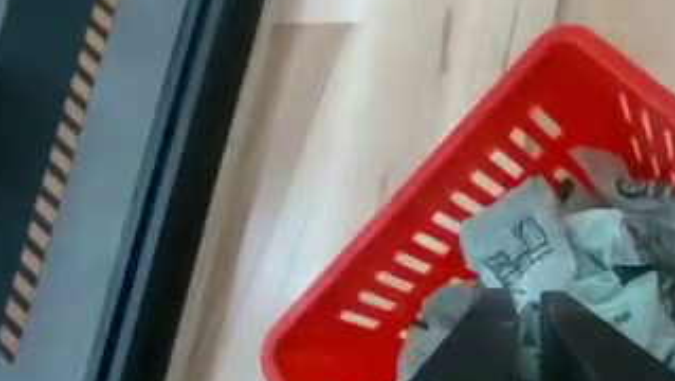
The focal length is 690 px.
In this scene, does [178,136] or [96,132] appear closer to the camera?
[178,136]

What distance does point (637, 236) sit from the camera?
0.149 metres

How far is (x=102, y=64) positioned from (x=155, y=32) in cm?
18.6

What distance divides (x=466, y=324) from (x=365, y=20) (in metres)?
0.189

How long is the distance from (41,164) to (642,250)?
1.894 metres

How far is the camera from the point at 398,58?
0.806ft

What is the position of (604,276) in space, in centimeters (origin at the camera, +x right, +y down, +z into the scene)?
(5.9, 1.9, 14.3)

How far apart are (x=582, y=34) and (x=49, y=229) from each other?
1.813m

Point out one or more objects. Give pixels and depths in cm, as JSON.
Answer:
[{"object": "red basket", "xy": [415, 271], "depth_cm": 17.9}]

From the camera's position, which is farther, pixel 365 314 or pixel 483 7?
pixel 483 7

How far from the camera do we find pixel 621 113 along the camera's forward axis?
149 mm

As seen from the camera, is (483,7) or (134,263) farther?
(134,263)

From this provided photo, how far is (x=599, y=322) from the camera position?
0.286 ft

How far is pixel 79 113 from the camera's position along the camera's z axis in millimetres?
1855

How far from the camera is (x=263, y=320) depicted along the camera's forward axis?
254 millimetres

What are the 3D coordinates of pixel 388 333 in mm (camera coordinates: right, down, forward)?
(14, 39, 187)

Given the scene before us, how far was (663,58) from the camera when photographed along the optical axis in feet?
0.618

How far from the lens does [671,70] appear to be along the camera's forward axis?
186mm
